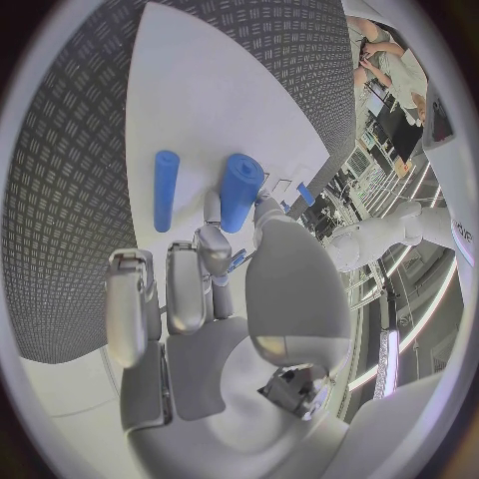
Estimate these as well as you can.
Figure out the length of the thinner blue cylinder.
52 mm
